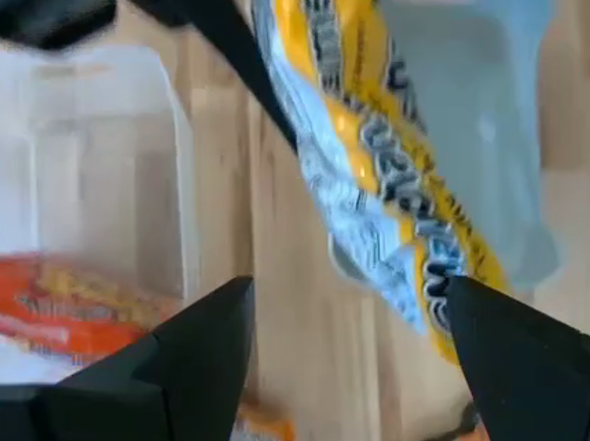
Operator: Which direction and how far sideways to align the fingertips with the orange packet at x=25, y=304, in m? Number only. Positive means right.
Robot: -0.158
Operator: Distance from the jaw tips to the orange packet at x=25, y=304 along the approach axis, in m? Number only.
Robot: 0.099
Operator: Tell me whether the orange packet at x=25, y=304 is above or below the gripper axis in the wrist view, and how far. I need it in m. Number only. Count up as positive.
Robot: -0.061
